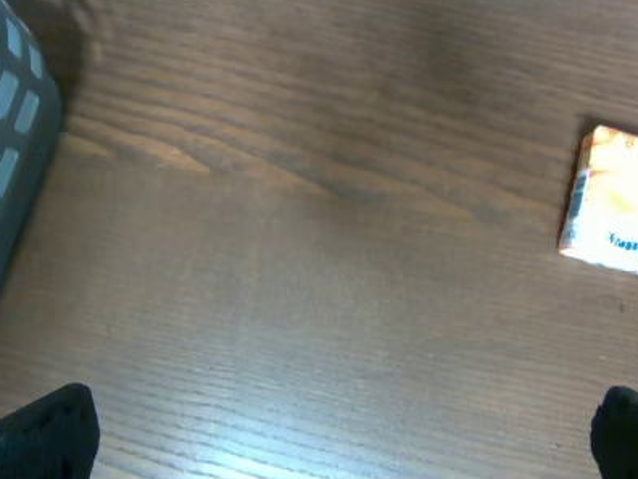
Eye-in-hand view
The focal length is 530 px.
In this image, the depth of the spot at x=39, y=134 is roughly 303 mm.
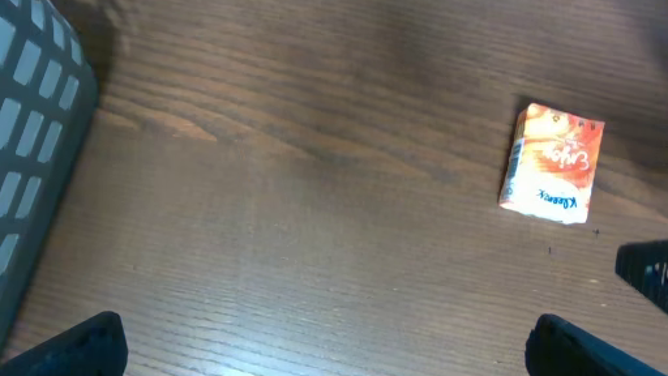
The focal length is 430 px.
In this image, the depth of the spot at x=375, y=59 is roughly 336 mm.
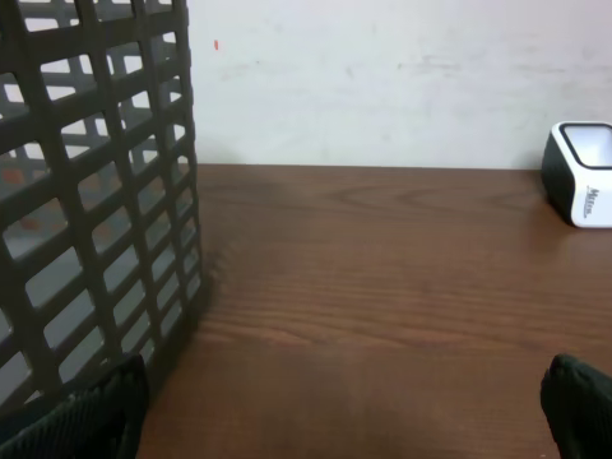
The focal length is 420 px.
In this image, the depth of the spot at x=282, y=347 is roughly 333 mm.
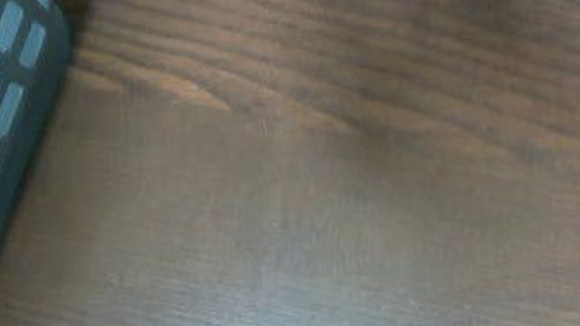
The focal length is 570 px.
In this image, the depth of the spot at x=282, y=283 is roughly 314 mm.
